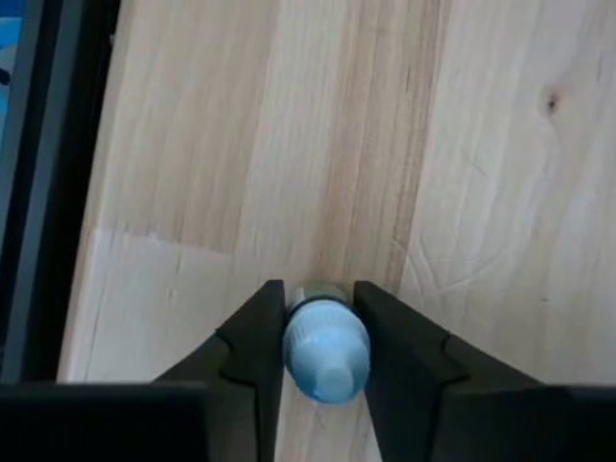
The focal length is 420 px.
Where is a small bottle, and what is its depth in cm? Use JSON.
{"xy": [325, 349], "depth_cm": 7.4}
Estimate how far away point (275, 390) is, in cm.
8.2
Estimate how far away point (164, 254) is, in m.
0.12
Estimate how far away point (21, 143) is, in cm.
12.4
